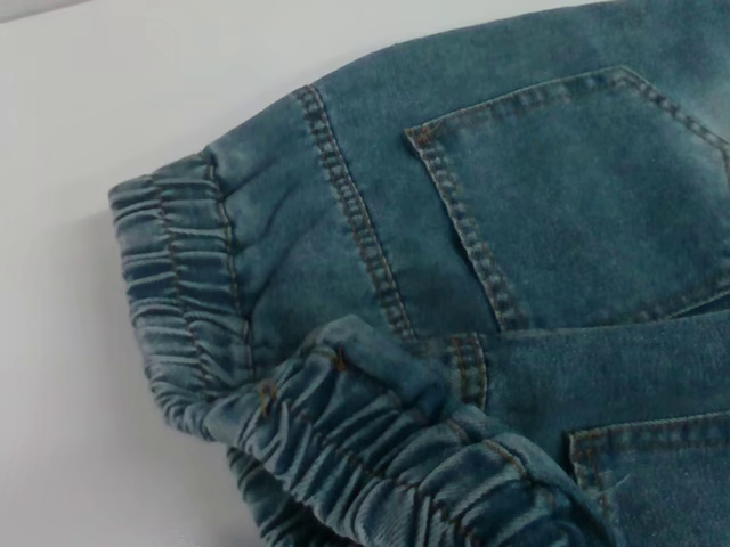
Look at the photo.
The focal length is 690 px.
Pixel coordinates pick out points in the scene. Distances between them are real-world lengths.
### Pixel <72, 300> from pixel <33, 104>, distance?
105 millimeters

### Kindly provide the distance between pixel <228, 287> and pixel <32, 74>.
149 millimeters

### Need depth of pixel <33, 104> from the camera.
331 millimeters

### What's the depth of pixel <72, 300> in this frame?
291 millimeters

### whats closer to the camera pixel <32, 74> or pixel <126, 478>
Pixel <126, 478>

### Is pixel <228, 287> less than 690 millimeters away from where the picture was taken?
Yes

